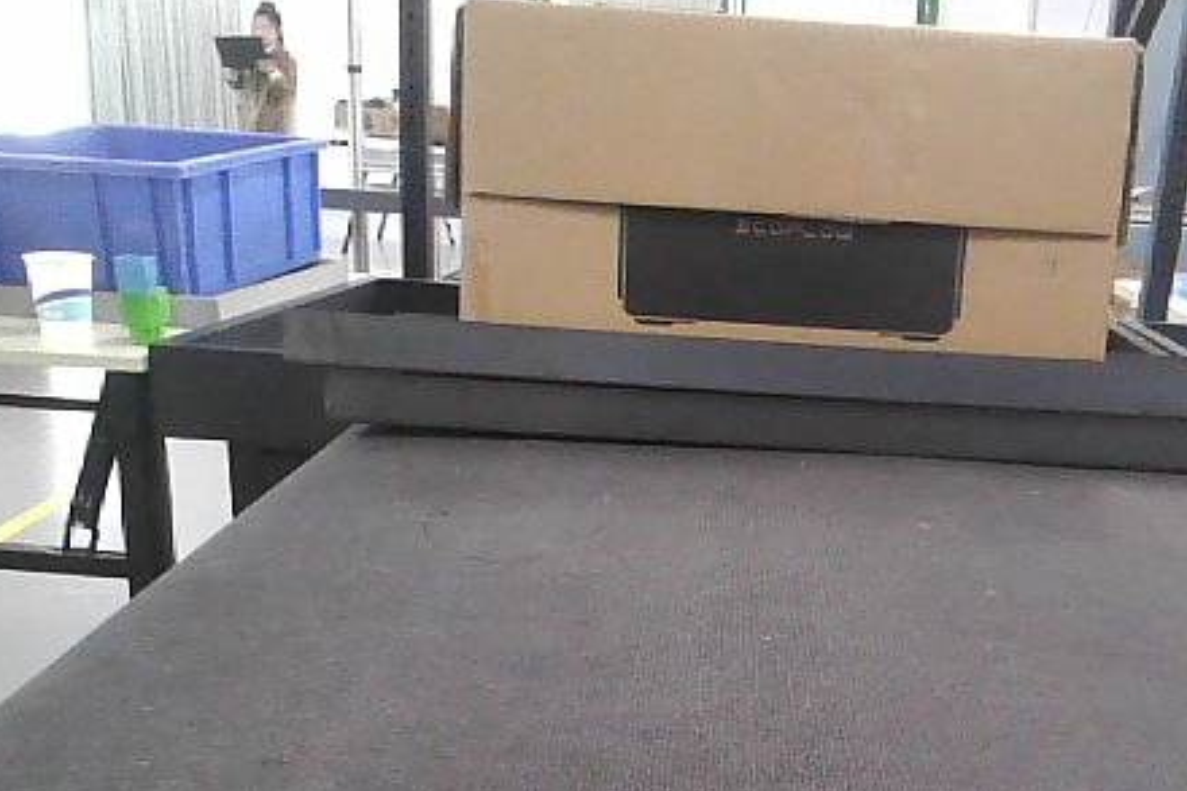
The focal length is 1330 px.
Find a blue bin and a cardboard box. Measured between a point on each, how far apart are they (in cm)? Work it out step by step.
Blue bin: pixel (222, 203), depth: about 144.2 cm
Cardboard box: pixel (683, 174), depth: about 88.8 cm
Gap across the image: about 53.0 cm
Depth gap = 144.2 - 88.8 = 55.4 cm
Straight-line distance = sqrt(gap across the image^2 + depth gap^2) = sqrt(53.0^2 + 55.4^2) = 76.7 cm
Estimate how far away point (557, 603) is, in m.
0.640
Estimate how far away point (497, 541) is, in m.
0.722
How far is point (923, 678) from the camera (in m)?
0.577
